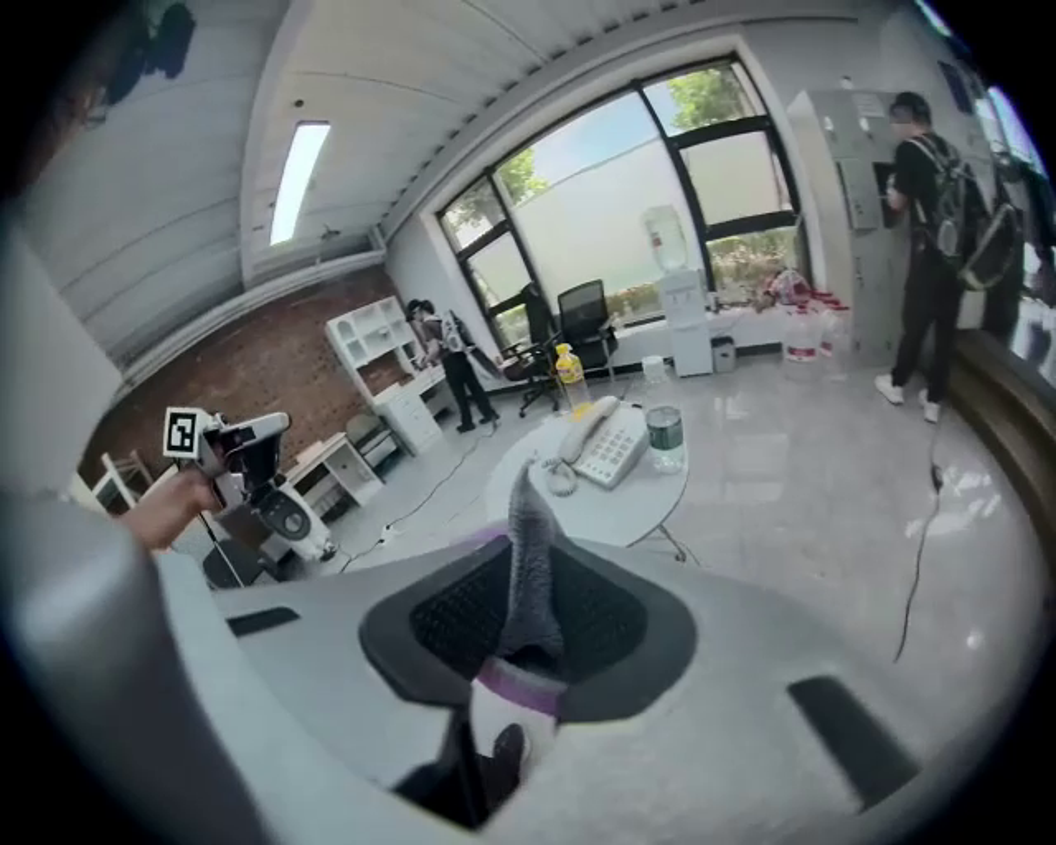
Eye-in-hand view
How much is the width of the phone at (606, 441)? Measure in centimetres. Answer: 16.2 cm.
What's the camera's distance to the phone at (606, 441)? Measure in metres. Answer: 0.548 m.
